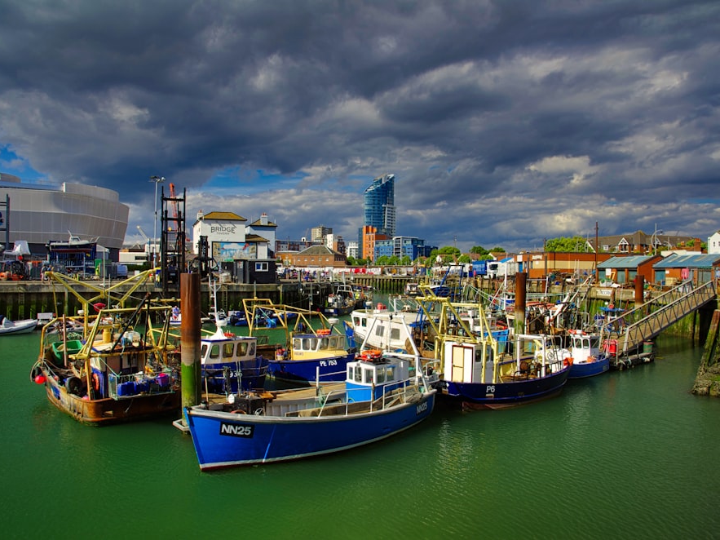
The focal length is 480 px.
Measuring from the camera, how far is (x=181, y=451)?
1614cm

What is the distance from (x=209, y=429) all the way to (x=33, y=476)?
19.0ft

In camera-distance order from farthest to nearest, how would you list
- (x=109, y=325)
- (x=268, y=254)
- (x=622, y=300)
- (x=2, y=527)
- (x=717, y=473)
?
(x=268, y=254) > (x=622, y=300) > (x=109, y=325) > (x=717, y=473) > (x=2, y=527)

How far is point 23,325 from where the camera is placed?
41026 mm

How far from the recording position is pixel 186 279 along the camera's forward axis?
1625 centimetres

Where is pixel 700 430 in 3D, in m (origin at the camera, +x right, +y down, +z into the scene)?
(13.41, 6.31, 18.93)

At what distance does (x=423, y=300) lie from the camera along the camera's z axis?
2201 centimetres

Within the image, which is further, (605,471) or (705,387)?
(705,387)

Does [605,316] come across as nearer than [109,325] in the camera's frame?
No

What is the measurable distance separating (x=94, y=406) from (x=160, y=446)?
336cm

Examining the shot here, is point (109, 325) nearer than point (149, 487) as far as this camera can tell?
No

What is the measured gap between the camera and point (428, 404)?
19214mm

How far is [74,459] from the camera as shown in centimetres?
1565

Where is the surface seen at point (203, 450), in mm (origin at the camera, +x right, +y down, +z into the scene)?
(-4610, 5319, 14087)

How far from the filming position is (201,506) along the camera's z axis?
12.7 metres

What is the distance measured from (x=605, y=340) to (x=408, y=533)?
82.0 feet

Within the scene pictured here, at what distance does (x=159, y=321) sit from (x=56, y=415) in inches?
1240

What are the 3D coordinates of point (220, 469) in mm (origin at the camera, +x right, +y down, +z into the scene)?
(-4184, 5982, 14355)

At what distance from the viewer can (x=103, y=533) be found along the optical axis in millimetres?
11611

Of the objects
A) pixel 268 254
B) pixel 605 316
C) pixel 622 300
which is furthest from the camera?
pixel 268 254

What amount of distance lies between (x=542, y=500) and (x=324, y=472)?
6.32 m

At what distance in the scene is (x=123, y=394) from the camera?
1791 cm

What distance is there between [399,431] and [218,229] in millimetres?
55651
